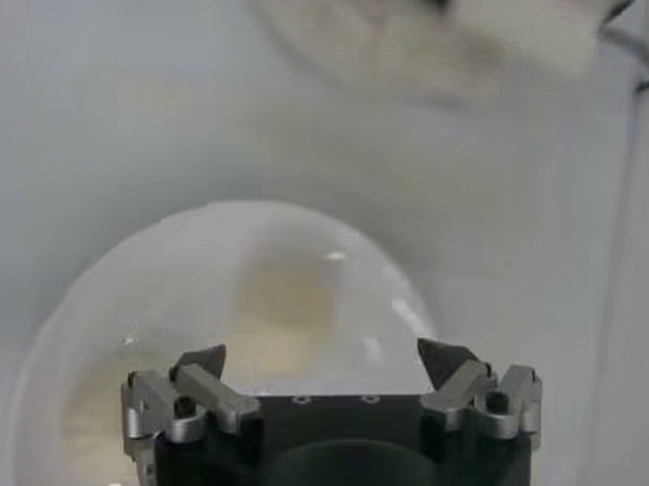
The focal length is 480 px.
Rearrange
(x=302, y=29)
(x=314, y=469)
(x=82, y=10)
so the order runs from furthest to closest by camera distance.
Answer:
(x=302, y=29), (x=82, y=10), (x=314, y=469)

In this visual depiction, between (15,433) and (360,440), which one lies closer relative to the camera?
(360,440)

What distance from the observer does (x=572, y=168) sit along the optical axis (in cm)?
48.1

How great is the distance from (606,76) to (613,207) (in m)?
0.137

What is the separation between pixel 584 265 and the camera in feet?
1.580

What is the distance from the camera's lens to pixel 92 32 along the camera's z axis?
32.7cm

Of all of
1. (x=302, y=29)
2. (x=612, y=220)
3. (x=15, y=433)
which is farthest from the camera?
(x=612, y=220)

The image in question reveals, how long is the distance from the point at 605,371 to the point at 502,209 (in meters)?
0.199

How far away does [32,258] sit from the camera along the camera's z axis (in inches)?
12.14

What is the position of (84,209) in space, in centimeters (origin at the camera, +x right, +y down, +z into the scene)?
(-16.7, -2.3, 32.1)

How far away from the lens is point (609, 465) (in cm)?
45.4

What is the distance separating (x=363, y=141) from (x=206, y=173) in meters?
0.134

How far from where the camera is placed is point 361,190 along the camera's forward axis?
0.398 meters

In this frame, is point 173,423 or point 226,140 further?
point 226,140

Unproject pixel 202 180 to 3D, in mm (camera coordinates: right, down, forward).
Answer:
(-92, -47, 351)

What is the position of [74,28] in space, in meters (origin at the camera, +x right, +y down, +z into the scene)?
(-0.176, -0.151, 0.323)

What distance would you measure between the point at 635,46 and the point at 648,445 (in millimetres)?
403

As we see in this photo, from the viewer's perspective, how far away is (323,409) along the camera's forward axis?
0.157m

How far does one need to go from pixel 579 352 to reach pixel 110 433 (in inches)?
16.87

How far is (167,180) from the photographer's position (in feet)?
1.121

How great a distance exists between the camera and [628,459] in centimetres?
44.0

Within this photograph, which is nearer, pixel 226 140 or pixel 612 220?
pixel 226 140

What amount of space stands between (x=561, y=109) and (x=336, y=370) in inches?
13.42
